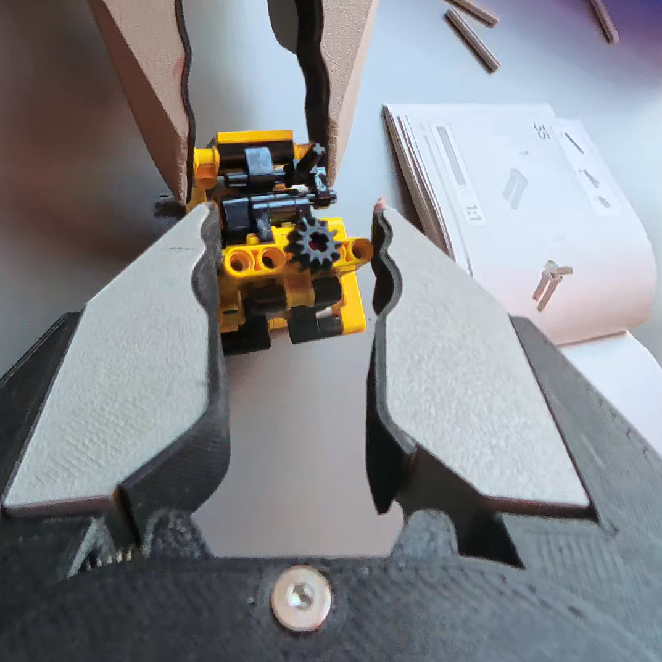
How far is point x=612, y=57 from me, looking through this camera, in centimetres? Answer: 27.9 cm
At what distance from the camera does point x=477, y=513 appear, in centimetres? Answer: 6.9 cm
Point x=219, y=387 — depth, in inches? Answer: 3.2 in
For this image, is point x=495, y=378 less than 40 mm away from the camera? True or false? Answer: false
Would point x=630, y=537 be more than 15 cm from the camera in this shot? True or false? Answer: false
